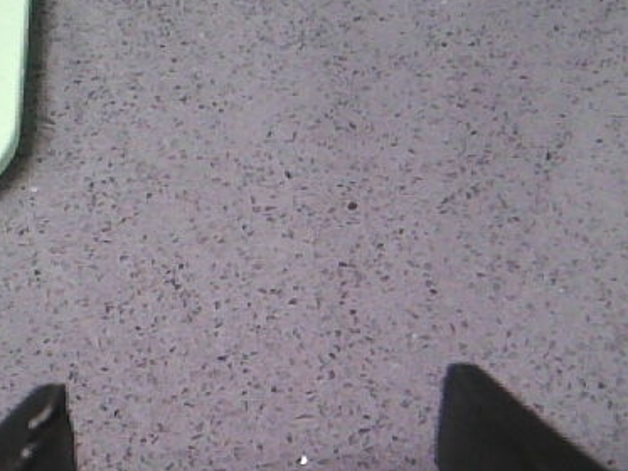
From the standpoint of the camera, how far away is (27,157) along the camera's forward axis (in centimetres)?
30.9

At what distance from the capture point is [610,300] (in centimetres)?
27.7

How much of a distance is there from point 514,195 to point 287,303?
0.090 metres

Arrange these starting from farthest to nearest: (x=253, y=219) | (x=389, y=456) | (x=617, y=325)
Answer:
(x=253, y=219)
(x=617, y=325)
(x=389, y=456)

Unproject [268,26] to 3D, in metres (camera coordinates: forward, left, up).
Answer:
(0.346, 0.019, 0.088)

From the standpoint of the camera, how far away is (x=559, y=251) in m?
0.287

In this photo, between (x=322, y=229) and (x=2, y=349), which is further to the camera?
(x=322, y=229)

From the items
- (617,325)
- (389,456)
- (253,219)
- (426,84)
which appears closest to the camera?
(389,456)

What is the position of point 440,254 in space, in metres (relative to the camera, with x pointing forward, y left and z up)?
(0.286, -0.043, -0.006)

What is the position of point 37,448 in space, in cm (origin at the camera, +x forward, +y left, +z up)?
(9.3, 3.1, -2.4)

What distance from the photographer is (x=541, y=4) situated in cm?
34.9

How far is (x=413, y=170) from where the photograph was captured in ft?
0.999

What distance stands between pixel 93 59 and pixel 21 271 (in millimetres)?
101

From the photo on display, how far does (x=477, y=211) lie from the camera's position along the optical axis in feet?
0.968

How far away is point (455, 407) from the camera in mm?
107

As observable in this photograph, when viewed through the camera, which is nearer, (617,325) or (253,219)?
(617,325)

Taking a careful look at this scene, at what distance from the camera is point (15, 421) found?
98 mm

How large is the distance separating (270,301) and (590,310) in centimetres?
10.2

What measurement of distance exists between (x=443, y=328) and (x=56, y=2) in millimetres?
220

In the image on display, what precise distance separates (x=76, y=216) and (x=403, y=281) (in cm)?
11.9

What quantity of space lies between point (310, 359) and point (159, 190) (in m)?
0.086

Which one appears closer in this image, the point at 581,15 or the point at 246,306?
the point at 246,306

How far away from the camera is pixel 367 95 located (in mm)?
324
